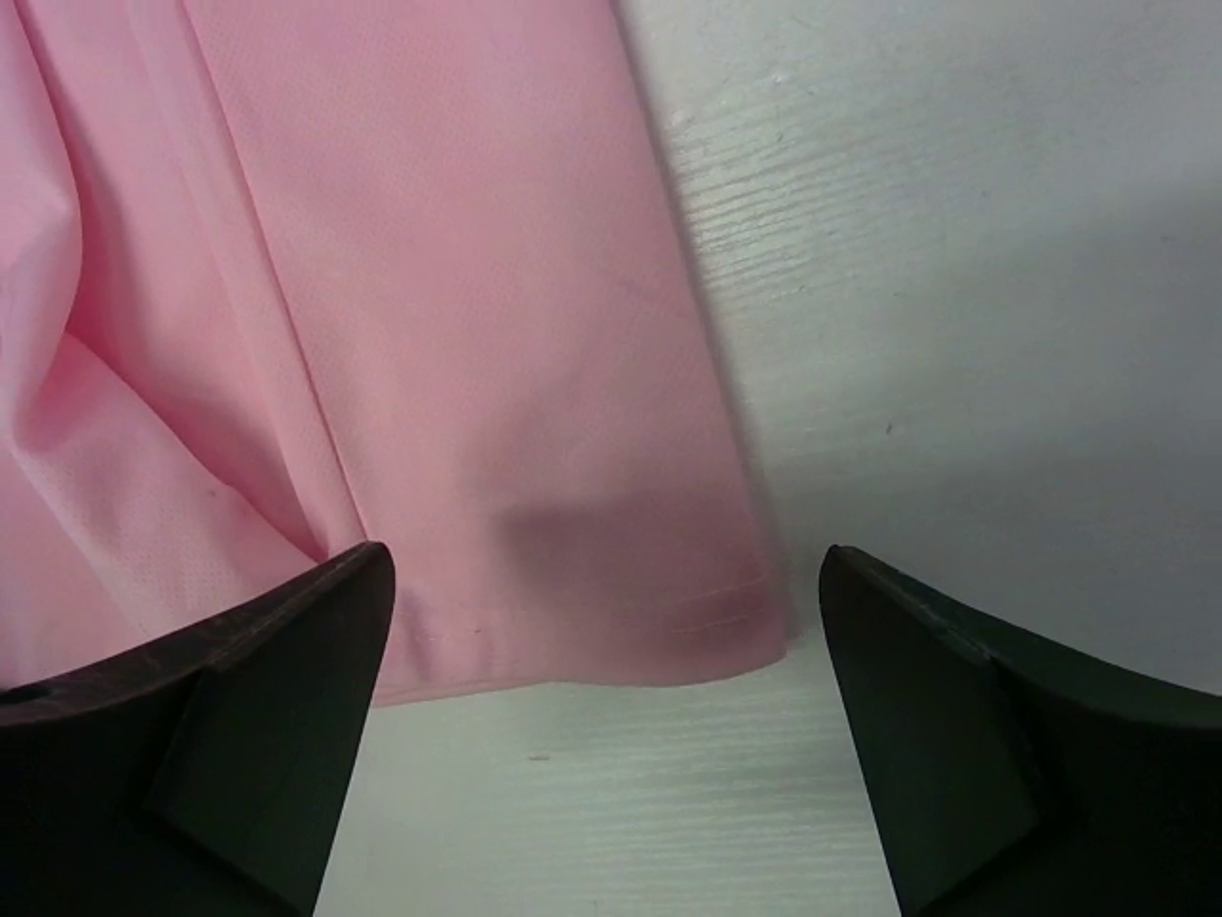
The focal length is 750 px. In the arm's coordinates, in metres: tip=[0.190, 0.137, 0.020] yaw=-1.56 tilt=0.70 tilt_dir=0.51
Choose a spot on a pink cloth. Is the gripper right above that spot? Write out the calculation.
Pink cloth: pixel (346, 285)
Going straight down, the gripper lands at: (626, 519)
Gap right in the image: about -0.071 m
Gap up in the image: about 0.049 m
Image right, in the arm's axes = (cos(yaw), sin(yaw)) = (cos(-1.56), sin(-1.56)) = (0.011, -1.000)
Image up, in the arm's axes = (-sin(yaw), cos(yaw)) = (1.000, 0.011)
Move = gap right * image right + gap up * image up = -0.071 * (0.011, -1.000) + 0.049 * (1.000, 0.011) = (0.048, 0.072) m
New position = tip + move = (0.190, 0.137) + (0.048, 0.072) = (0.238, 0.209) m
Length of the move = sqrt(0.048^2 + 0.072^2) = 0.087 m
Lined up (within 0.02 m)? 0.087 >= 0.02, so no
